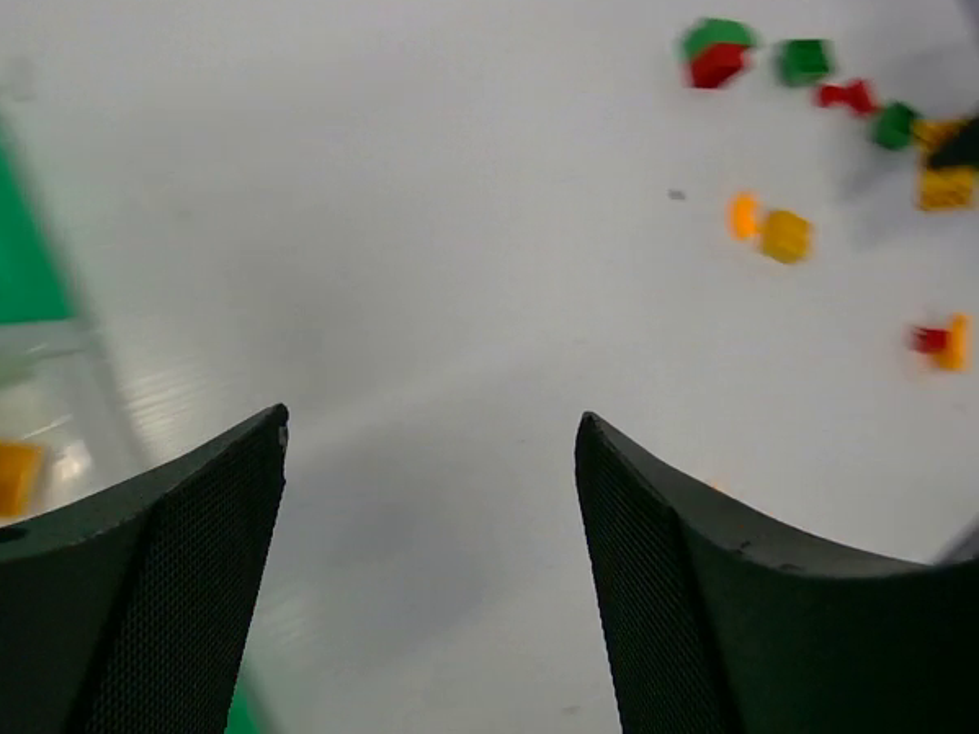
Prompt: To get to the yellow brick at (788, 234), what vertical direction in the photo does the red lego at (723, 59) need to move in? Answer in JSON.
Response: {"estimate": "down"}

Prompt: Say the gripper slides left. Does it end up farther from the red lego at (723, 59)? Answer in JSON.
Response: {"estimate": true}

Prompt: Based on the image, should the gripper go left or right to retreat from the yellow brick at (788, 234)? Answer in JSON.
Response: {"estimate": "left"}

